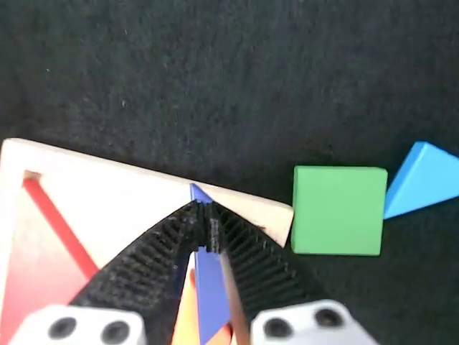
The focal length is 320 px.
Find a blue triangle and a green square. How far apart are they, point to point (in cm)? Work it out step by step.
Blue triangle: pixel (426, 181), depth: about 13.2 cm
Green square: pixel (338, 200), depth: about 13.2 cm
Gap in the image plane: about 3.6 cm
Depth gap = 13.2 - 13.2 = 0.0 cm
Distance = sqrt(gap in the image plane^2 + depth gap^2) = sqrt(3.6^2 + 0.0^2) = 3.6 cm
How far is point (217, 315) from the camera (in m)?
0.139
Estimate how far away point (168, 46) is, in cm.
13.4
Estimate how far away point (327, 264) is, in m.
0.146
